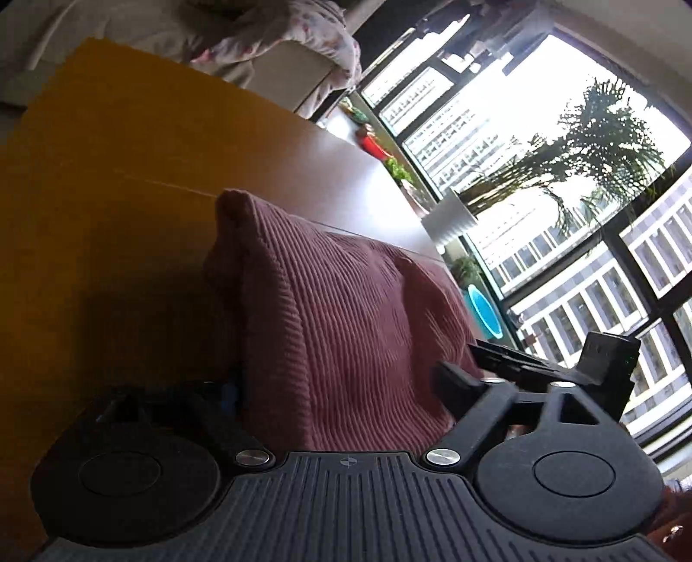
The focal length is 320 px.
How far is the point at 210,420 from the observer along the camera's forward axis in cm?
7.5

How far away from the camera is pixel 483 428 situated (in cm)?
7.1

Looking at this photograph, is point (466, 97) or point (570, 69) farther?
point (466, 97)

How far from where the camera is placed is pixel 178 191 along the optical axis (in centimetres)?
20.4

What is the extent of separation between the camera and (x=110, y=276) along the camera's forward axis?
0.443 feet

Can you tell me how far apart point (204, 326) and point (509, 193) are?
7.134 feet

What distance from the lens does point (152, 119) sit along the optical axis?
221 mm

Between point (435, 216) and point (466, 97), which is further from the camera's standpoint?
point (466, 97)

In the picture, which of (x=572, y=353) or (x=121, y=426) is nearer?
(x=121, y=426)

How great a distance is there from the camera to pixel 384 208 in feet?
1.559

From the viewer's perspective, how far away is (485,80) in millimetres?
2332

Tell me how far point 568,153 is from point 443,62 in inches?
73.84

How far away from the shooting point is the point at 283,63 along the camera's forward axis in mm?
764

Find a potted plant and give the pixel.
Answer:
[454,216]

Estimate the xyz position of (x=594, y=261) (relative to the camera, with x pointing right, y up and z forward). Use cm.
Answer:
(164.8, 17.0, 171.1)

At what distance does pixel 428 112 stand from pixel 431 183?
830mm

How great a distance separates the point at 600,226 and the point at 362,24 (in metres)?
1.857

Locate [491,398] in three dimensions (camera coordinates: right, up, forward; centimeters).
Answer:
(4.3, -3.3, 8.7)
